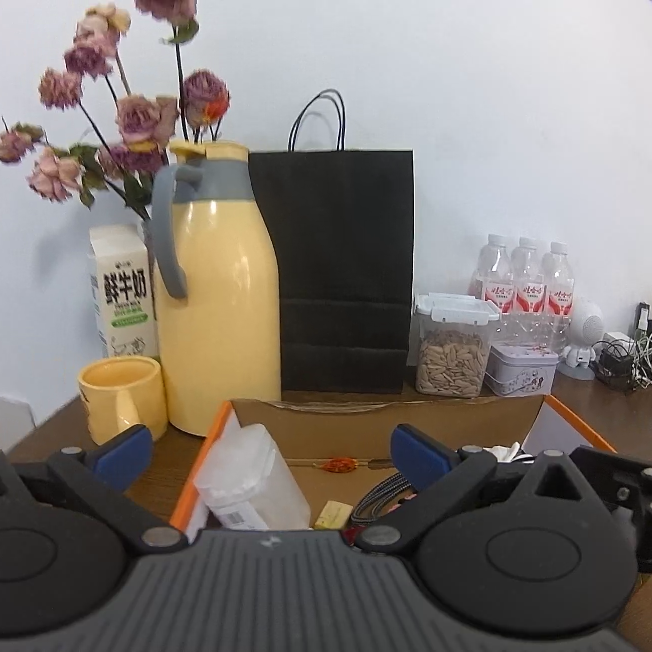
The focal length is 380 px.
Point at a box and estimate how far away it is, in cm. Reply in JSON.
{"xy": [312, 433], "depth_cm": 33.9}
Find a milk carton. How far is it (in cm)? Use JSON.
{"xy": [120, 261], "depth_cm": 45.6}
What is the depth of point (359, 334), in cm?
49.5
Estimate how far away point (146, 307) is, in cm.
49.1
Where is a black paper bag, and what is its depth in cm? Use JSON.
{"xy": [337, 213], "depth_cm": 46.2}
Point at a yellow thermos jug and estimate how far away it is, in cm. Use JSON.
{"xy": [214, 275], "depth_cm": 35.6}
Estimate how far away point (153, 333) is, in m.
0.51
